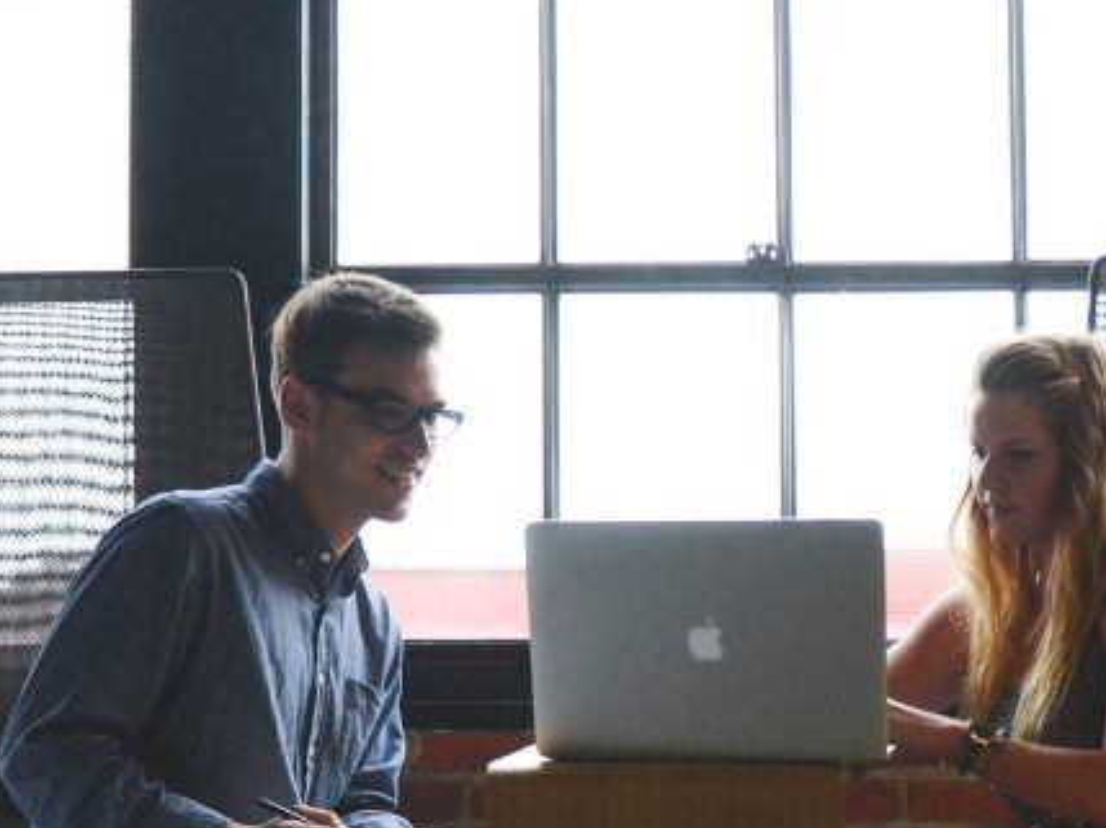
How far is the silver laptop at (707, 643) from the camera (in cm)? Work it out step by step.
Edges: (530, 643), (884, 643)
Real size: about 33.6 cm
Size in the image = 884 - 530 = 354 px
Focal length: about 1850 px
Distance from the camera = focal length * real size / size in the image = 1850 * 33.6 / 354 = 175.6 cm
